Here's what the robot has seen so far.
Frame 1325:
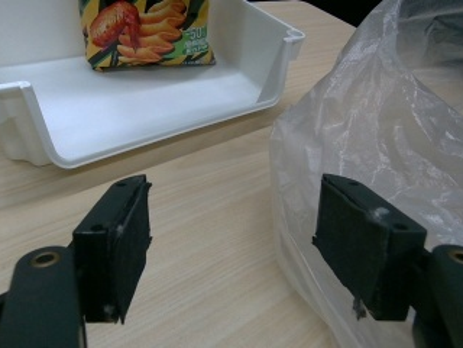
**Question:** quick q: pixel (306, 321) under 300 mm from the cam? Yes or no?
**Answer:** yes

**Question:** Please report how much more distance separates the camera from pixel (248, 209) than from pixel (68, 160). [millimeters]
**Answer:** Close to 38 mm.

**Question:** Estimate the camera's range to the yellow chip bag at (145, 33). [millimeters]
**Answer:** Estimated at 321 mm.

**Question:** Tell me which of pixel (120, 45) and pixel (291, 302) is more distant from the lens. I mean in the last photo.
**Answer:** Looks like pixel (120, 45).

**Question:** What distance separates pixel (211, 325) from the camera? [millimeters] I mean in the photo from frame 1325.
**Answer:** 185 mm from the camera.

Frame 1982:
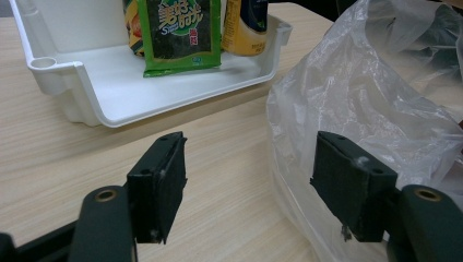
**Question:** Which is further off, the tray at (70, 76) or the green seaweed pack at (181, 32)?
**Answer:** That would be the green seaweed pack.

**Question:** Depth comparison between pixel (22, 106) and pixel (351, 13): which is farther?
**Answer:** Pixel (22, 106) is further.

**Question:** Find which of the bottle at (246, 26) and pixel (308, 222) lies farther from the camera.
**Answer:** The bottle at (246, 26).

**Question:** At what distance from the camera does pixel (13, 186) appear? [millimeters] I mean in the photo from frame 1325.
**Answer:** The camera is 222 mm from pixel (13, 186).

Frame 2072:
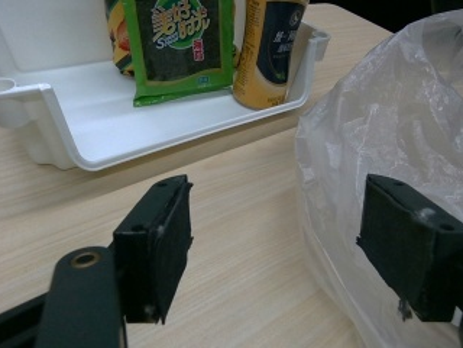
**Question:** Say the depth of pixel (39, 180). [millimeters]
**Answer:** Around 247 mm.

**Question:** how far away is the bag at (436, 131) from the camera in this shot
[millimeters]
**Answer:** The bag at (436, 131) sits about 146 mm away.

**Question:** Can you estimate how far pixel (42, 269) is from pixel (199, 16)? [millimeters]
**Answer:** Roughly 249 mm.

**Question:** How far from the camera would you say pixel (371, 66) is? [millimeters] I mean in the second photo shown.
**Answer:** 155 mm, roughly.

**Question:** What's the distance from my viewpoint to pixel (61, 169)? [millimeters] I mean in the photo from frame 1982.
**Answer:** Estimated at 207 mm.

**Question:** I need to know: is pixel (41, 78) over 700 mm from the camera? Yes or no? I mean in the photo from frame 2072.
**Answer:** no

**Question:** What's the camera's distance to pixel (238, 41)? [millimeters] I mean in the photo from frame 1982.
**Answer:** 296 mm.

